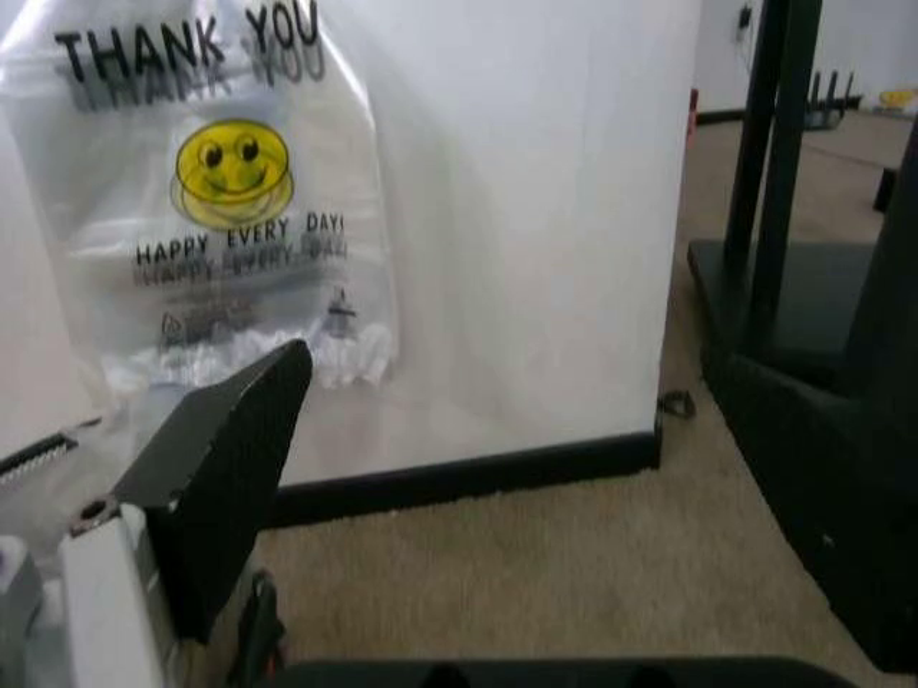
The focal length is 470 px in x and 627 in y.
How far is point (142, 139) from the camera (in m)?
0.438
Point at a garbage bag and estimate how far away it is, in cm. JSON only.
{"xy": [202, 199], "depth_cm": 45.9}
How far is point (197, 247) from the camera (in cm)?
46.8
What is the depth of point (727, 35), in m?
2.414
